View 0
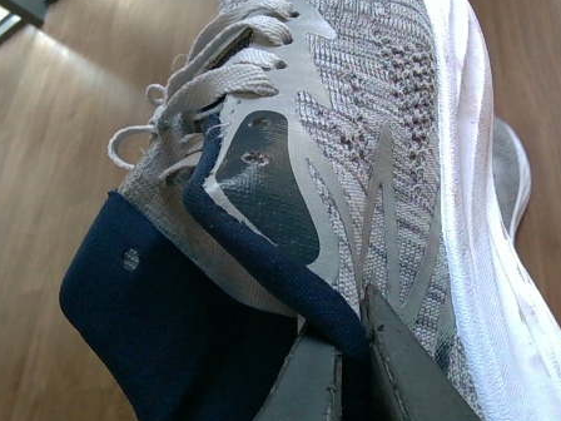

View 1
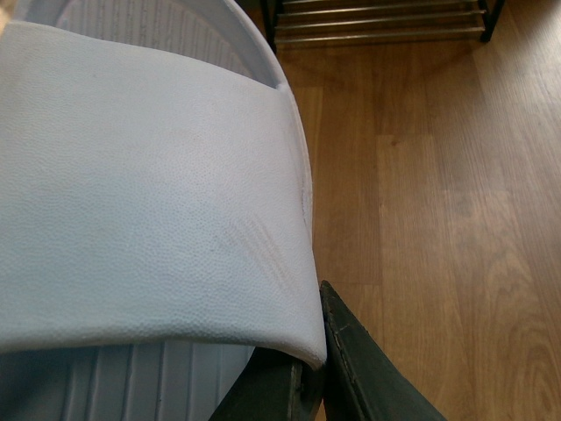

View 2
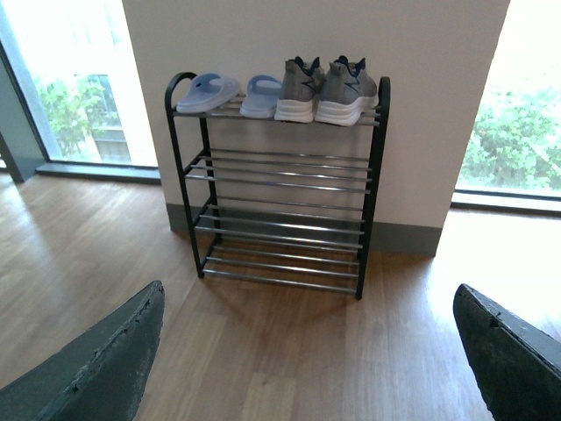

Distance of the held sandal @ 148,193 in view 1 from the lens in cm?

The camera is 6.2 centimeters from the held sandal @ 148,193 in view 1.

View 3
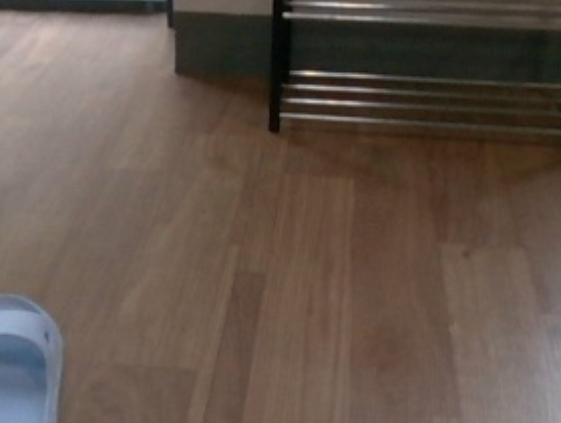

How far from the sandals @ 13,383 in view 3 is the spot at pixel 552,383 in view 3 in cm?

It's about 54.7 centimeters.

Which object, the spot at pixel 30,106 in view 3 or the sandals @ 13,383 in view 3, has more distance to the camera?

The spot at pixel 30,106 in view 3 lies farther out.

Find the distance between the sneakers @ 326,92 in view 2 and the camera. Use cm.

The camera is 71.5 centimeters from the sneakers @ 326,92 in view 2.

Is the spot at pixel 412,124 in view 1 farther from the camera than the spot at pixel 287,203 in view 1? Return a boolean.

true

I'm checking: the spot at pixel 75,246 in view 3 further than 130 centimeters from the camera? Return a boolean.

false

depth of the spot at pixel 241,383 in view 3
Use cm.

Looks like 82.0 centimeters.

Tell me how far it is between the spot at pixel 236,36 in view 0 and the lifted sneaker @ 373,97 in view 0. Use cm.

Roughly 4.0 centimeters in a straight line.

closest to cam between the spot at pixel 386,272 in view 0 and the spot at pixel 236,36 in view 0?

The spot at pixel 386,272 in view 0 is the nearer one.

